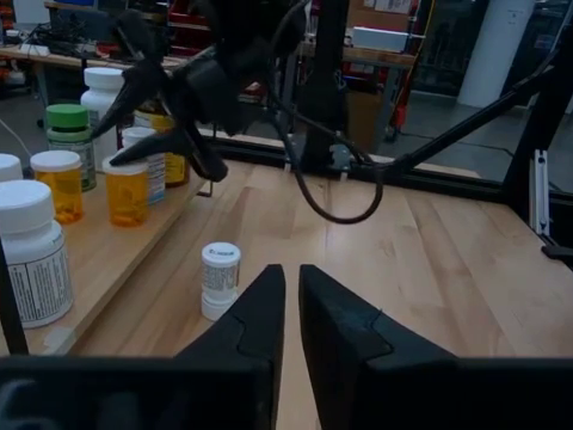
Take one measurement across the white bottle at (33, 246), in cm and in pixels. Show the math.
Actual size ~ 10.1 cm
Edge pixels: (17, 180), (52, 321)
Size in the image = sqrt((52 - 17)**2 + (321 - 180)**2) = 145 px
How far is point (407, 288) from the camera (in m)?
0.442
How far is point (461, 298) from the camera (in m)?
0.436
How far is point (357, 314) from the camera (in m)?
0.074
